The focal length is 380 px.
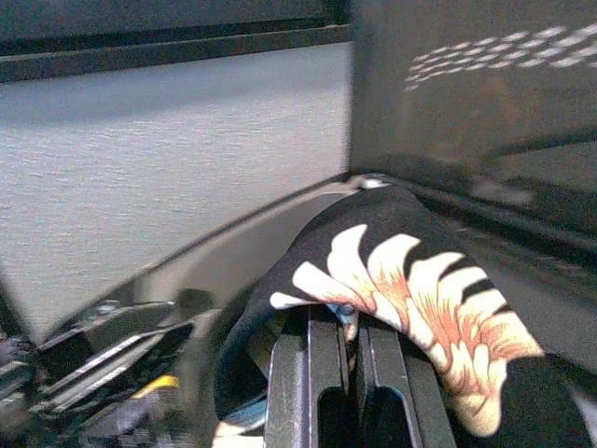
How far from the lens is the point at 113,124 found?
0.433m

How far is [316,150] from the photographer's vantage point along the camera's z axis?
0.612 m

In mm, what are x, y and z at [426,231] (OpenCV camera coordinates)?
(29, 3, 85)

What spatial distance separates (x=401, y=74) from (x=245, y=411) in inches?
13.51

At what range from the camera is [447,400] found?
0.234 ft

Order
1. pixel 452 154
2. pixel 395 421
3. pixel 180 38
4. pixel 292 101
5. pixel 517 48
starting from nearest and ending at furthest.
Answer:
pixel 395 421 → pixel 517 48 → pixel 452 154 → pixel 180 38 → pixel 292 101

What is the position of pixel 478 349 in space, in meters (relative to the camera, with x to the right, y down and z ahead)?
(0.034, 0.025, 0.072)

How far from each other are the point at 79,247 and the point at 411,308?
0.479 m

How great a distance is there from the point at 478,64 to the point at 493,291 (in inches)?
11.26

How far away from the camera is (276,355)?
74 millimetres

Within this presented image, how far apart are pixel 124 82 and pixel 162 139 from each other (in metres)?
0.076

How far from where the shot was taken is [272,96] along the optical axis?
21.20 inches

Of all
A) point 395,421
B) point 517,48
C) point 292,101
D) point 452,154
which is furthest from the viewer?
point 292,101

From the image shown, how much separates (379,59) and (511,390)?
1.163ft

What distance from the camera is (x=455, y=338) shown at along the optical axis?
7.2 centimetres

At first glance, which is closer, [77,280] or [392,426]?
[392,426]

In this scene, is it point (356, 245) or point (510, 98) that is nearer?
point (356, 245)

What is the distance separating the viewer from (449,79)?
12.81 inches

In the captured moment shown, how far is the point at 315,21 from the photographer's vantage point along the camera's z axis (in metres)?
0.526

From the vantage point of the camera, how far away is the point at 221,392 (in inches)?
3.77

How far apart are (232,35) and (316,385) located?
48.5cm

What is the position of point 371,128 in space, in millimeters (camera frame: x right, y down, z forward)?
(78, -98, 404)

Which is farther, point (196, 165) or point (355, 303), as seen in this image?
point (196, 165)
